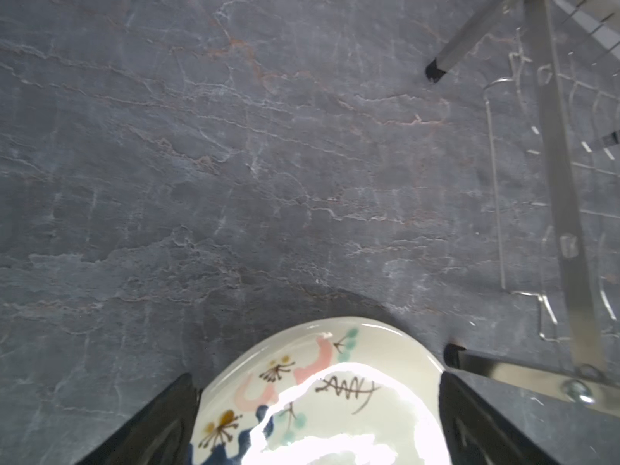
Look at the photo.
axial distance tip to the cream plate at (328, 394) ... 4 cm
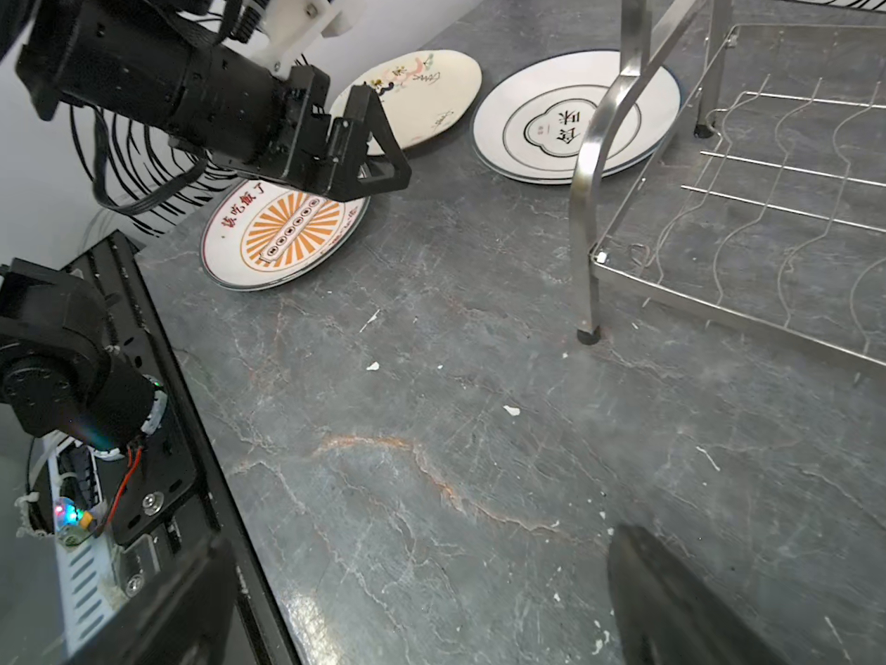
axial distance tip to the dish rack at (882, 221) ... 24 cm
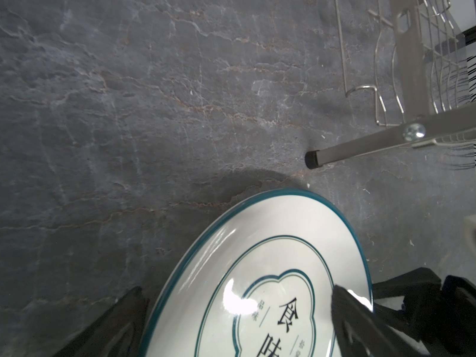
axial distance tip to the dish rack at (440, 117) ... 5 cm
